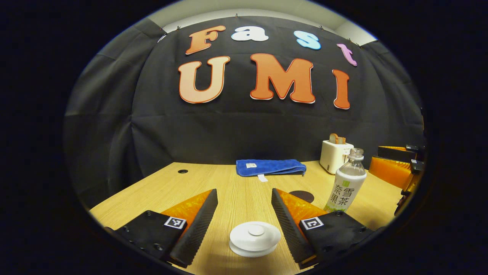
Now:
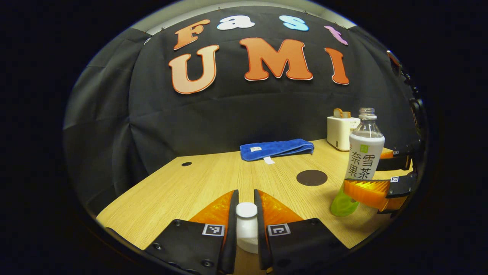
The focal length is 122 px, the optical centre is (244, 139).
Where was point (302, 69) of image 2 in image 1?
[306, 91]
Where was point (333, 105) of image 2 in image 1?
[330, 129]
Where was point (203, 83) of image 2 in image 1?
[209, 95]
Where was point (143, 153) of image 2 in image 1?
[141, 154]
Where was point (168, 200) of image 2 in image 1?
[165, 206]
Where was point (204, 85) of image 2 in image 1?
[210, 97]
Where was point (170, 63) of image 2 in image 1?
[179, 68]
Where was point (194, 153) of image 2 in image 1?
[191, 161]
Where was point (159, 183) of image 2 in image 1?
[156, 188]
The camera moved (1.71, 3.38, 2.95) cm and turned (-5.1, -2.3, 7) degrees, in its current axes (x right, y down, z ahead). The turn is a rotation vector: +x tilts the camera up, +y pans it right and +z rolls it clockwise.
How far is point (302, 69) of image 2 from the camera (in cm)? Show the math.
In image 1: (306, 91)
Lens distortion: too large to triangulate
Depth ≈ 49.4 cm
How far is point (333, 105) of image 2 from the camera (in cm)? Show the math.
In image 1: (330, 129)
Lens distortion: too large to triangulate
Depth ≈ 50.0 cm
